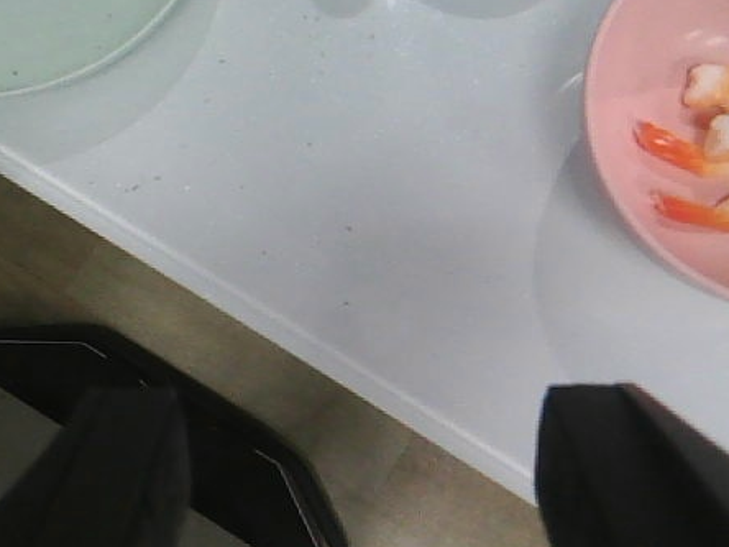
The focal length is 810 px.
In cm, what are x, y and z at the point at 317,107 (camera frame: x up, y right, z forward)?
(6.6, -1.9, 32.0)

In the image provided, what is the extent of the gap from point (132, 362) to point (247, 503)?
0.240 m

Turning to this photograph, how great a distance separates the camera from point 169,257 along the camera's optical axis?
31.3 cm

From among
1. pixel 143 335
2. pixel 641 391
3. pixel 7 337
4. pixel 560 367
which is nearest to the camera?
pixel 641 391

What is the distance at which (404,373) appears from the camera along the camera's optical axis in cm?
30.8

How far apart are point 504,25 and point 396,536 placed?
2.838 ft

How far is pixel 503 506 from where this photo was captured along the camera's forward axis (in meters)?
1.078

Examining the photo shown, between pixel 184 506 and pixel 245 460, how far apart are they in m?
0.872

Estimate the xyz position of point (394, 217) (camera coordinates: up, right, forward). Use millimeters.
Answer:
(22, 12, 315)

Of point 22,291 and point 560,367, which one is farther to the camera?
point 22,291

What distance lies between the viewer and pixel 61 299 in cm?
110.9

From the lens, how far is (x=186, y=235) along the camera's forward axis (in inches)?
12.37

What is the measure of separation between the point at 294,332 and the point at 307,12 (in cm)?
13.0

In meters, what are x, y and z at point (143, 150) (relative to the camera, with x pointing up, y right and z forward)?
(0.049, -0.088, 0.318)

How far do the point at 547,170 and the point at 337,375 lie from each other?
115mm

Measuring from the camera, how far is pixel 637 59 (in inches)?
11.77

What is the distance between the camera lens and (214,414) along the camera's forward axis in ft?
3.373

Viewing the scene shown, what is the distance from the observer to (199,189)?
31.6 centimetres

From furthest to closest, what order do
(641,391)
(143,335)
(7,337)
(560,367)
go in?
(143,335) → (7,337) → (560,367) → (641,391)

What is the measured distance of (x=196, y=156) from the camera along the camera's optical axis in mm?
317

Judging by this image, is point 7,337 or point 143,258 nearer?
point 143,258

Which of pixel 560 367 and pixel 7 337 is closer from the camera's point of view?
pixel 560 367

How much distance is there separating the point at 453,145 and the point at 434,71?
32mm
